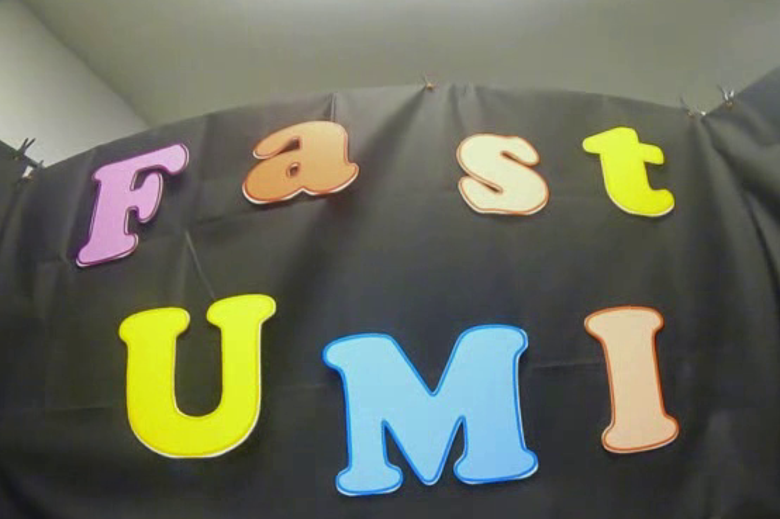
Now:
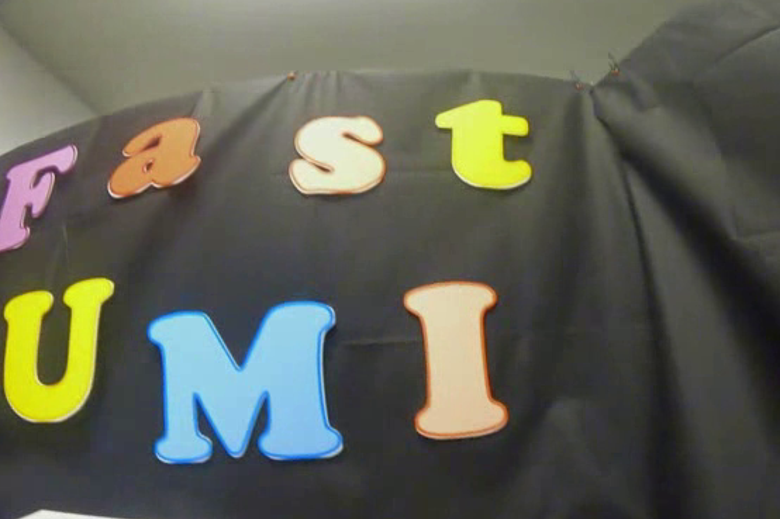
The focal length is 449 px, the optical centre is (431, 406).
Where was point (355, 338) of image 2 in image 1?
[543, 361]
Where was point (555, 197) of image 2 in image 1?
[696, 225]
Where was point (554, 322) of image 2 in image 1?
[707, 343]
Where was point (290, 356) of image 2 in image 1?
[485, 380]
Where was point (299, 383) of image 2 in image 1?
[495, 406]
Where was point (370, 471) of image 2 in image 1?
[560, 489]
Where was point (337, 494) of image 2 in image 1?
[531, 514]
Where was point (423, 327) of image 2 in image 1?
[604, 349]
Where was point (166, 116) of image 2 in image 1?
[296, 117]
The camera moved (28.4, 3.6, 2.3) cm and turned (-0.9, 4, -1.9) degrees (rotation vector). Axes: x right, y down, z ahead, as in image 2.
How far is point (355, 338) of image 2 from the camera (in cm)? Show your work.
Same point in image 1: (543, 361)
Lens distortion: too large to triangulate
Depth by eye ≈ 75.5 cm
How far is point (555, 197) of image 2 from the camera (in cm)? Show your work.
Same point in image 1: (696, 225)
Lens distortion: too large to triangulate
Depth by eye ≈ 79.3 cm
